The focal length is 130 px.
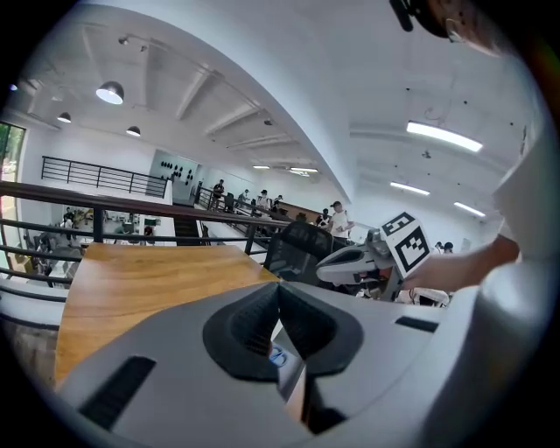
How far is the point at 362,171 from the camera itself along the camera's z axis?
14.090 ft

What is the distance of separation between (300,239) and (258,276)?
1.168 ft

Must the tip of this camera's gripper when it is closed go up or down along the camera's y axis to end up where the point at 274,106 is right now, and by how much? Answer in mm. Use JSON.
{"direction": "up", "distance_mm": 1218}

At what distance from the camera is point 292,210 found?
5.778 metres

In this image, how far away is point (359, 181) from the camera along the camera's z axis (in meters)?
4.840

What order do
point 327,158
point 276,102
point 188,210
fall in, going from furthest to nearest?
point 327,158, point 276,102, point 188,210

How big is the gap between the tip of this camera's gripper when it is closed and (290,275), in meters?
0.783

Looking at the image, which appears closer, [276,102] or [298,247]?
[298,247]

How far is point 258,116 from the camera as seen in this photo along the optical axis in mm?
3103

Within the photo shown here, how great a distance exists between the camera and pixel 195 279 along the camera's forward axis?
0.525 metres

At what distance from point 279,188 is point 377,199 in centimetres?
417.9

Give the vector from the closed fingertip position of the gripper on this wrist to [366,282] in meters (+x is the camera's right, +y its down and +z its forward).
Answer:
(0.142, 0.055, 0.079)

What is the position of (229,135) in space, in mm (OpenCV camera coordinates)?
(-1924, -3308, 4479)

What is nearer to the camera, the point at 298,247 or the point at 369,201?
the point at 298,247

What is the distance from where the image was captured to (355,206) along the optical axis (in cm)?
487.0

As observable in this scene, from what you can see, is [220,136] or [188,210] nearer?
[188,210]

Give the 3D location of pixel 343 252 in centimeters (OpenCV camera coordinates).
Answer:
(13.2, 6.8, 24.8)

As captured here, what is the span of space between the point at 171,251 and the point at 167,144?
18.126 ft

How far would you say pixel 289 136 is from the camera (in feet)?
12.098

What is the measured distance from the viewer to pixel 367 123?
2294 millimetres

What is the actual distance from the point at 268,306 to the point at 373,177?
591.3 cm

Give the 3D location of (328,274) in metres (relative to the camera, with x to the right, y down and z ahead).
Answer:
(0.085, 0.094, 0.207)

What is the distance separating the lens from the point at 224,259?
2.643ft

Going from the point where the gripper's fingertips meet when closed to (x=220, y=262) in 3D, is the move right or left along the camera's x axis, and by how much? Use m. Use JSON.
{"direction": "left", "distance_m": 0.362}

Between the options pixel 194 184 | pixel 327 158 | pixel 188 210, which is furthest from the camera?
pixel 194 184

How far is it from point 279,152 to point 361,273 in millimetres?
5456

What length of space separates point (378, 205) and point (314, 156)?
409.2cm
